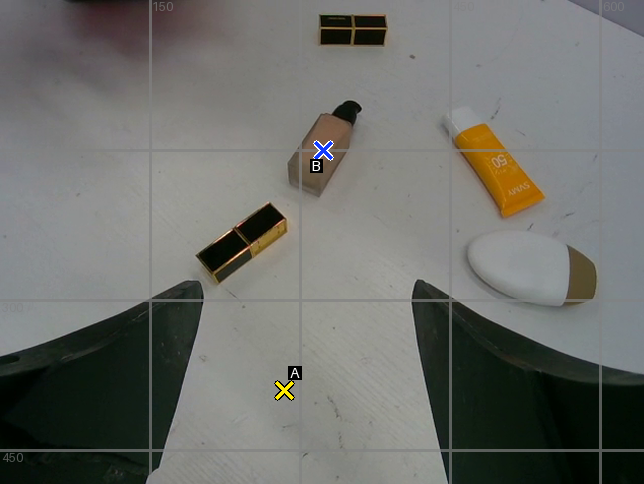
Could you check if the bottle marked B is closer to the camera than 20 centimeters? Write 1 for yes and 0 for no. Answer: 0
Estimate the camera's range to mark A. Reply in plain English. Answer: Somewhere near 29 centimeters.
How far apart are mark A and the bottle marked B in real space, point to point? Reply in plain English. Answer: 20 centimeters
